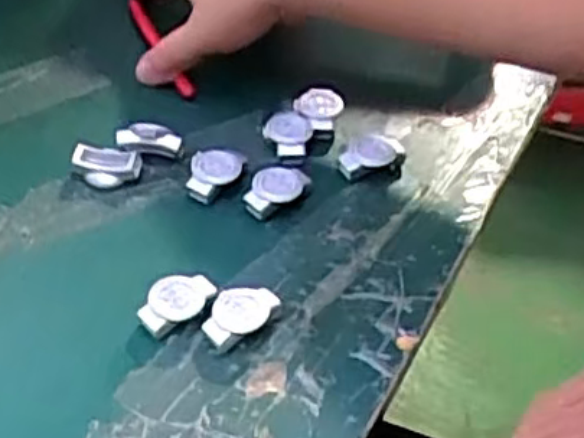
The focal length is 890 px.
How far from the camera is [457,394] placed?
126.1 cm

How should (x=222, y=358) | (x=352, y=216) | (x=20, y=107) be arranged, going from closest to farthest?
(x=222, y=358)
(x=352, y=216)
(x=20, y=107)

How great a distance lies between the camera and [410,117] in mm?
528

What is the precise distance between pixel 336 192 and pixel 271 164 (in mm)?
38

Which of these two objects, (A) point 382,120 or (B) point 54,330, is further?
(A) point 382,120

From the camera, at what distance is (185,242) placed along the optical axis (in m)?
0.44

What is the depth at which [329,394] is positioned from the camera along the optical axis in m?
0.39

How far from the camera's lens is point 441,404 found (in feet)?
4.13

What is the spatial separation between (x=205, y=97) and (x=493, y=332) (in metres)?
0.89

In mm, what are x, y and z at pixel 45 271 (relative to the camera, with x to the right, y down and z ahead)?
(-120, 26, 428)

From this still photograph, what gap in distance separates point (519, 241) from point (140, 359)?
106.9 centimetres

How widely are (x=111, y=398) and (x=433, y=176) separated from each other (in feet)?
0.70

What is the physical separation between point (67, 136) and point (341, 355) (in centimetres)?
20.5

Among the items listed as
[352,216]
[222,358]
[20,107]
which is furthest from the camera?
[20,107]

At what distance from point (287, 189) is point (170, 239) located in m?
0.07

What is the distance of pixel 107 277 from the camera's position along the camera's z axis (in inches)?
16.66

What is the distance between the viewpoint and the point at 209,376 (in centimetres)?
39.1

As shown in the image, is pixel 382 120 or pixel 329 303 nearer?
pixel 329 303

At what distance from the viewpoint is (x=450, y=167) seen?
0.50 meters

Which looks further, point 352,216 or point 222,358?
point 352,216

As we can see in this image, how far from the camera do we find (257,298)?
40.8cm

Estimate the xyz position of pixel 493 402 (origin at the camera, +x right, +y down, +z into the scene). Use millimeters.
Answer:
(281, 257, 1256)

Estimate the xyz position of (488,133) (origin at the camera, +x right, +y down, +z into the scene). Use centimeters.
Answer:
(11.4, -5.0, 52.5)
